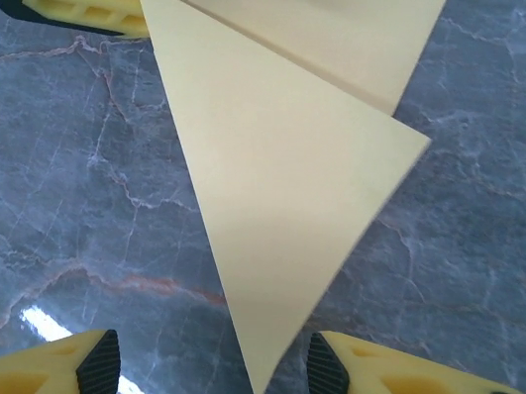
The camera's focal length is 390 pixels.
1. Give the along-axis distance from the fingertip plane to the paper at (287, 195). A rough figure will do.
approx. 5 cm
